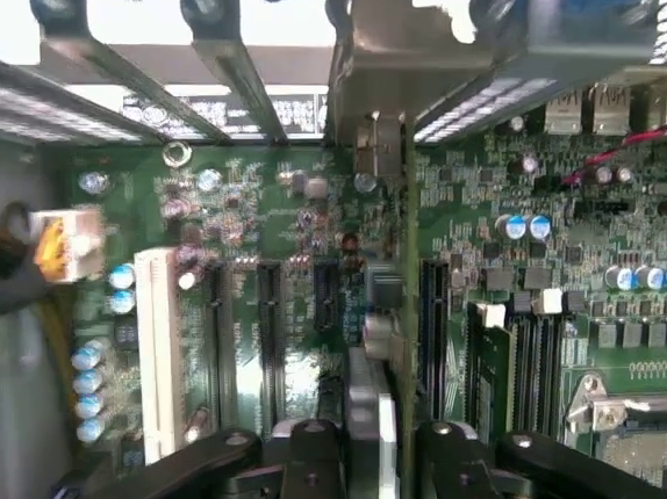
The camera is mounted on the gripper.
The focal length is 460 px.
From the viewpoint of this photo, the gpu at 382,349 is 0.133 m away.
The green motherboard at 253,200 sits 0.172 m from the camera.
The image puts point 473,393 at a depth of 0.177 m.
